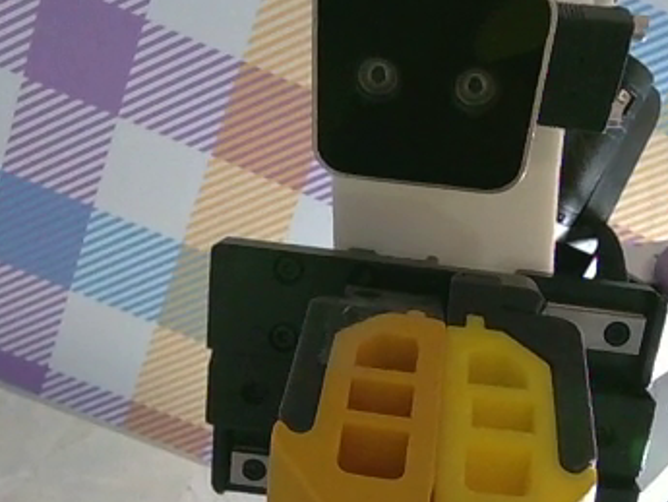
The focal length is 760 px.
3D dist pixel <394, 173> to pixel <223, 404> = 6.5cm
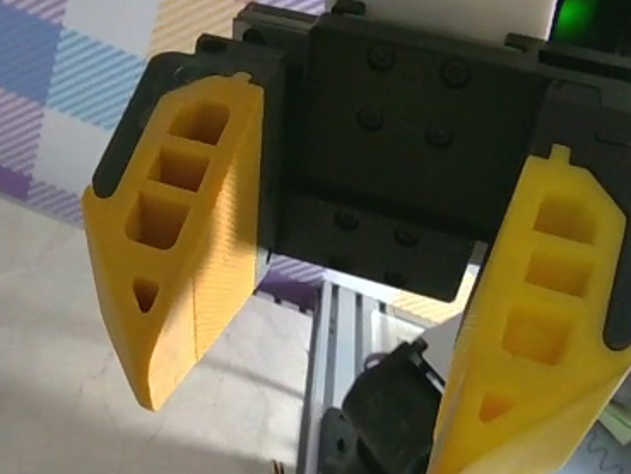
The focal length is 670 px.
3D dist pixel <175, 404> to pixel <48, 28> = 40.5cm
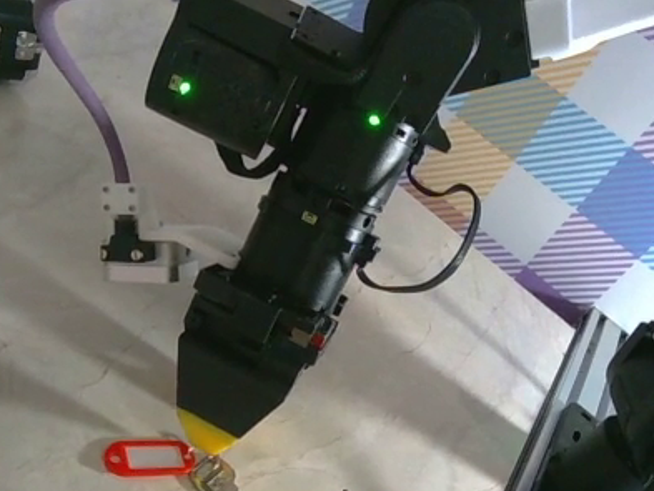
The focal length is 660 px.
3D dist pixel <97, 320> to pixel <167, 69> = 18.2cm
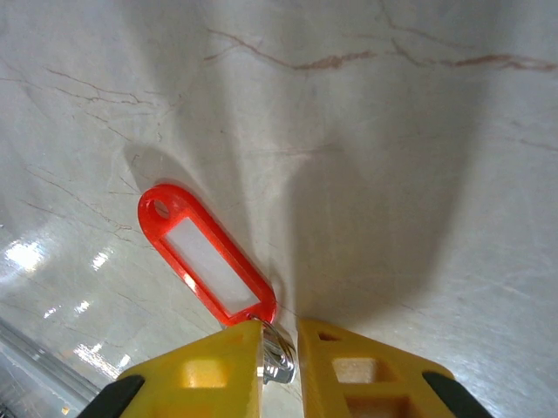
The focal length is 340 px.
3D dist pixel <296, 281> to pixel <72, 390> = 27.5cm
